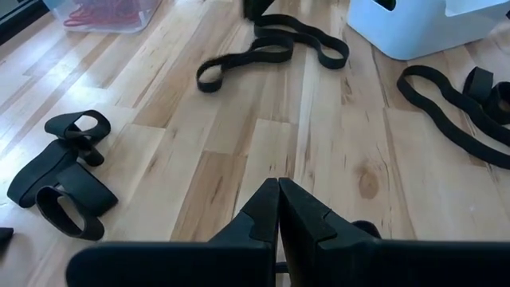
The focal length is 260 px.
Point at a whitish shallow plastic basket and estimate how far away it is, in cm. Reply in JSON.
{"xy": [413, 28], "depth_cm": 29.9}
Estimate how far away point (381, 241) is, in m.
0.036
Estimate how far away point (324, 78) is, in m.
0.313
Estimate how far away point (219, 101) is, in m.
0.286
